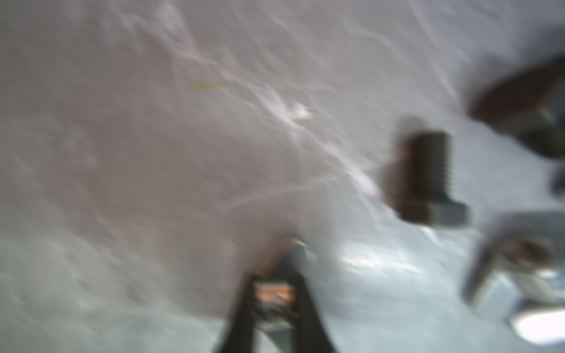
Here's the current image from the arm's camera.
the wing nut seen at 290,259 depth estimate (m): 0.091
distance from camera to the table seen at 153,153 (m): 0.096
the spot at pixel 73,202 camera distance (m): 0.102
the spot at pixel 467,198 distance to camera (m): 0.088
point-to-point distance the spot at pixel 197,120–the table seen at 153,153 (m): 0.027
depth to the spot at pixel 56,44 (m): 0.092
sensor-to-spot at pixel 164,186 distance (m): 0.097
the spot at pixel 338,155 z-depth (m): 0.090
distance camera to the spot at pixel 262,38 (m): 0.086
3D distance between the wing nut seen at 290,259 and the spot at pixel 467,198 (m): 0.083
